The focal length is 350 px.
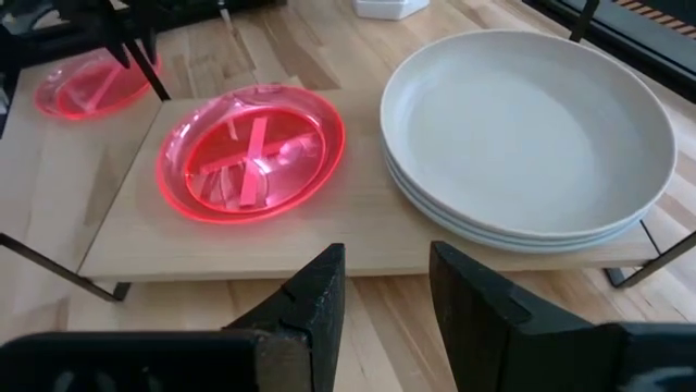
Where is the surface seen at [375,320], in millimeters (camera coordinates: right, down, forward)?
(17, 93, 263)

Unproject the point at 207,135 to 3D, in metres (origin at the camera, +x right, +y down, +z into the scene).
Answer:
(-0.134, -0.056, 0.320)

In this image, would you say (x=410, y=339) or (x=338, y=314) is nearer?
(x=338, y=314)

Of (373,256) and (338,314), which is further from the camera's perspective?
(373,256)

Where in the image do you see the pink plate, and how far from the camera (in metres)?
(251, 154), 0.308 metres

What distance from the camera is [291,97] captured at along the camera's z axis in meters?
0.335

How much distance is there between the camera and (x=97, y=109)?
44.3 centimetres

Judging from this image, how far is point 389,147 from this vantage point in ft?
0.788

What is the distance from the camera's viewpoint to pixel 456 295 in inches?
3.21

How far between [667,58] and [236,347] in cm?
54.9

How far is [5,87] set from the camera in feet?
1.588

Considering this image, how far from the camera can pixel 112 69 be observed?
49.3 cm

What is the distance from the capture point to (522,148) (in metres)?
0.273

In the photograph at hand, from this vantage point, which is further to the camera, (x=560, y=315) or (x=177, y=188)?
(x=177, y=188)

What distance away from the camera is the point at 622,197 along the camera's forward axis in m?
0.226

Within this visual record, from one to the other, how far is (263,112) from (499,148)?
21.1cm

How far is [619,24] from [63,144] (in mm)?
704

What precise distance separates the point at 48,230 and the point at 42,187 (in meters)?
0.065
